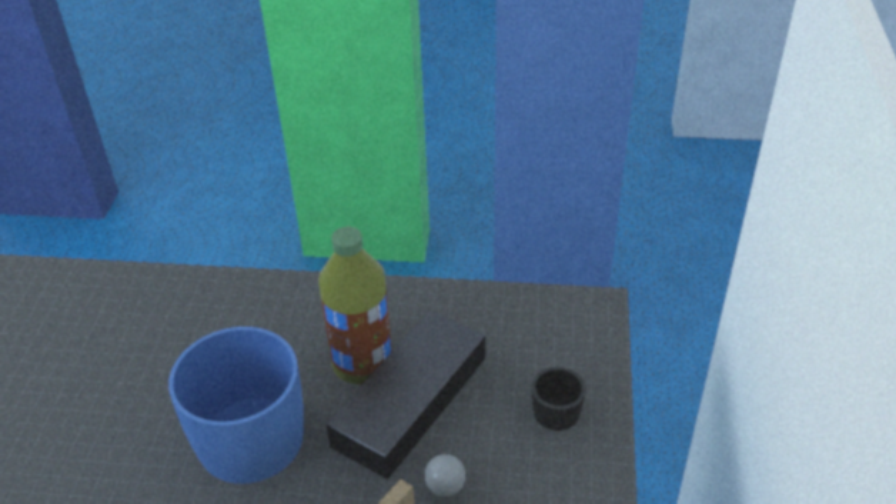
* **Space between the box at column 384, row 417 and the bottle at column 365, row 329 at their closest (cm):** 0.9 cm
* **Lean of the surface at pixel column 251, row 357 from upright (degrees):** 3 degrees
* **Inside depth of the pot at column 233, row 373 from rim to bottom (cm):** 10.1 cm
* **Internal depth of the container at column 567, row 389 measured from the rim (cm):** 3.3 cm
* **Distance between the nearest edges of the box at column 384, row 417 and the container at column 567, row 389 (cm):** 7.4 cm
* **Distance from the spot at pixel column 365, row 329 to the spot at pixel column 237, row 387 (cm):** 15.6 cm
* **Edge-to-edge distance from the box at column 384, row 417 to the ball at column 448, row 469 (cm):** 3.4 cm
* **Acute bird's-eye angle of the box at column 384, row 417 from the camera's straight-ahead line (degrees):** 34 degrees
